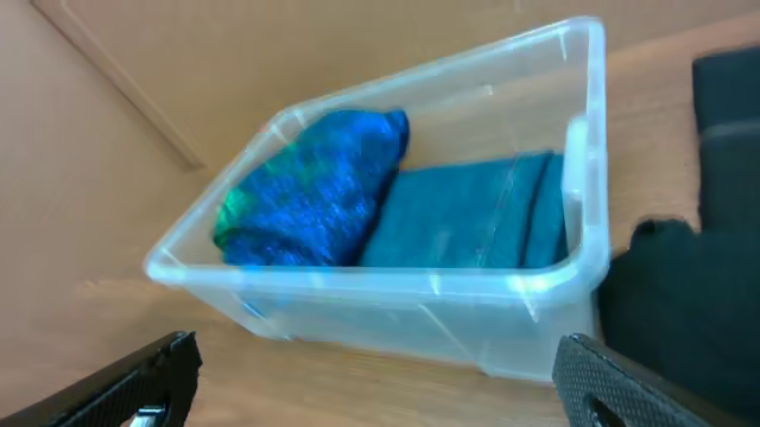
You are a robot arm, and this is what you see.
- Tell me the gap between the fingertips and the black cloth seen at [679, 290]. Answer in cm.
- 21.3 cm.
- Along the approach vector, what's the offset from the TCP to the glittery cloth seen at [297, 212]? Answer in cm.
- 24.7 cm.
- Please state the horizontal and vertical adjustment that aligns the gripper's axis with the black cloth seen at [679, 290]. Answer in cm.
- Right 17.3 cm / down 6.0 cm.
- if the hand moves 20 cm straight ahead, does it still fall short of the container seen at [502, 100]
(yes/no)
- Yes.
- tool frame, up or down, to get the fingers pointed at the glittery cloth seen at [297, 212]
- Down.
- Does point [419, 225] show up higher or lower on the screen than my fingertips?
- Higher.
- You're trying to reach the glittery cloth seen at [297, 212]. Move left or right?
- Left.
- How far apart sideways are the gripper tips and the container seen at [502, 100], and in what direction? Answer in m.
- Right 0.125 m.
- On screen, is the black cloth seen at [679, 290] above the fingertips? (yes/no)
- Yes.
